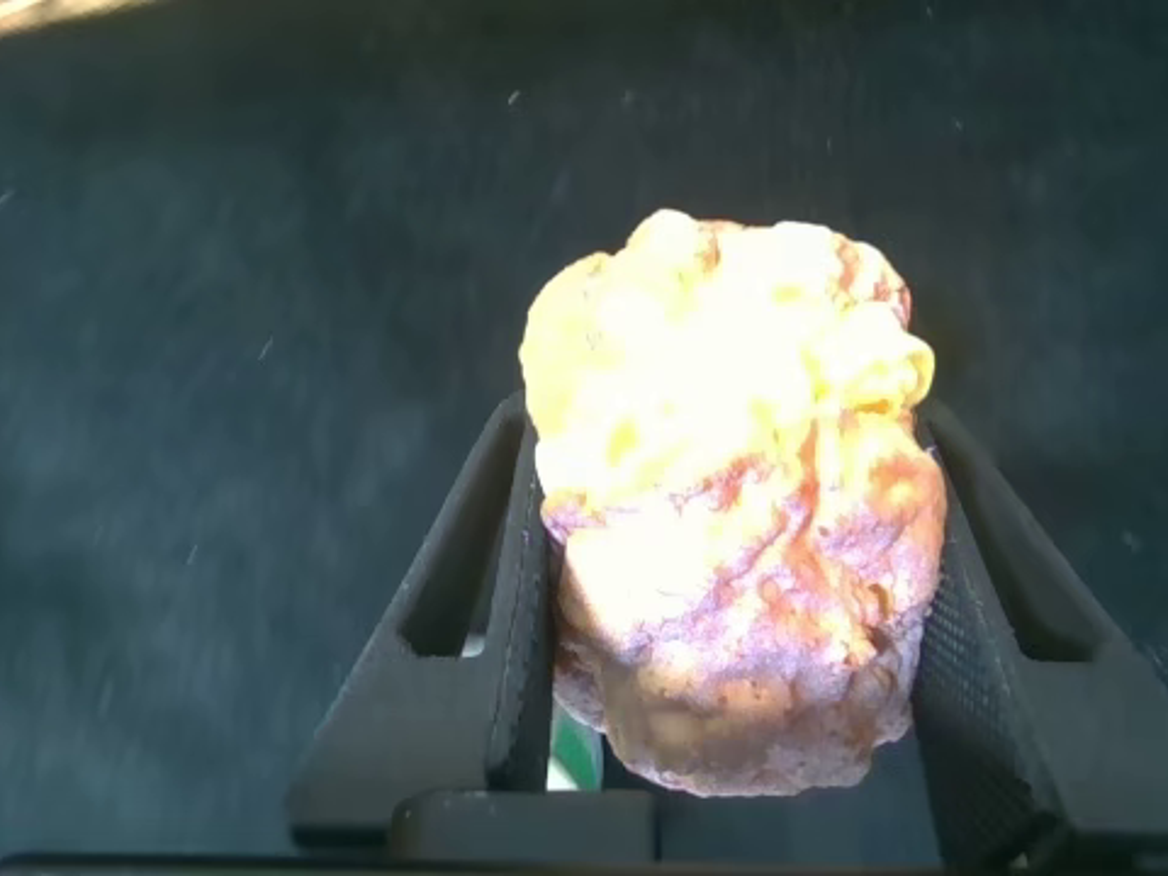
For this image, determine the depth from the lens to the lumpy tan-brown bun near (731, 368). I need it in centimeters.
9.2 cm
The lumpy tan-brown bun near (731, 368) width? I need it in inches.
1.9 in
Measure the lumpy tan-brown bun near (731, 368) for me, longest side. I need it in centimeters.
7.2 cm
